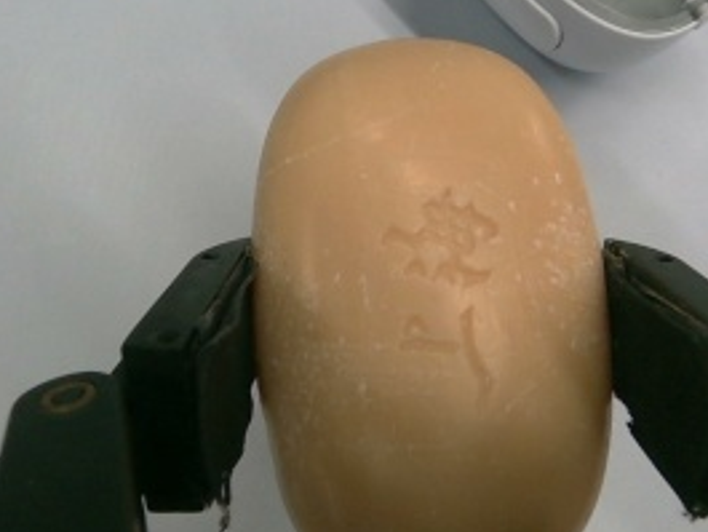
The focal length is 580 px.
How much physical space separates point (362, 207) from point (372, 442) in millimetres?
31

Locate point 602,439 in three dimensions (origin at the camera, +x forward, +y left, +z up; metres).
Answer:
(0.084, -0.036, -0.025)

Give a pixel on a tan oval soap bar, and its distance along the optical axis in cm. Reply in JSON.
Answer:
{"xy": [431, 316], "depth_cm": 7.6}

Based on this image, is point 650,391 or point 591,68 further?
point 591,68

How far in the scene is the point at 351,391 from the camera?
0.08 meters

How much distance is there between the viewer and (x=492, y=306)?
7.7 cm

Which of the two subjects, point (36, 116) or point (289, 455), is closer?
point (289, 455)

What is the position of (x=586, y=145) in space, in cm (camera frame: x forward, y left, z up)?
(21.9, -9.0, 4.7)

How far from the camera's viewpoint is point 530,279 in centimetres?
7.9

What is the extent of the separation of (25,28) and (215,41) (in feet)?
0.23

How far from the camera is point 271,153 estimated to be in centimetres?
9.3

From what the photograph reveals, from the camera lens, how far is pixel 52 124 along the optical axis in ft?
0.70

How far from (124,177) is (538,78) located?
161 millimetres

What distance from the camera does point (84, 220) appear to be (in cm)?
20.8

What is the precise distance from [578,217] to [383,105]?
0.111 feet

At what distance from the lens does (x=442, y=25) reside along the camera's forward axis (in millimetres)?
227

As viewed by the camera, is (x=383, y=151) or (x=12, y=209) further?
(x=12, y=209)

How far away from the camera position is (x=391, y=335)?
0.08 m
